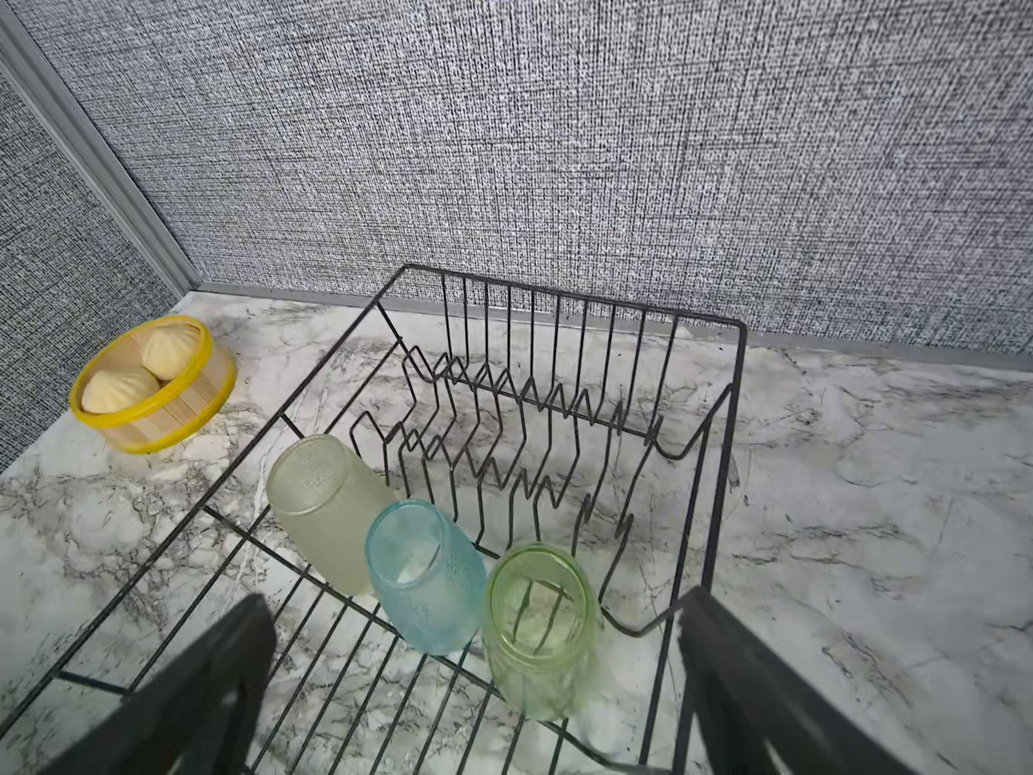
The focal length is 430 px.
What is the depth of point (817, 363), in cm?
43.9
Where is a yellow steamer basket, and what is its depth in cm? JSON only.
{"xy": [149, 426], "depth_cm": 49.3}
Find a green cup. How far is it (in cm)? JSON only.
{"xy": [545, 617], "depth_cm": 23.3}
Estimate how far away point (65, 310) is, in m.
0.64
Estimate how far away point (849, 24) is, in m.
0.32
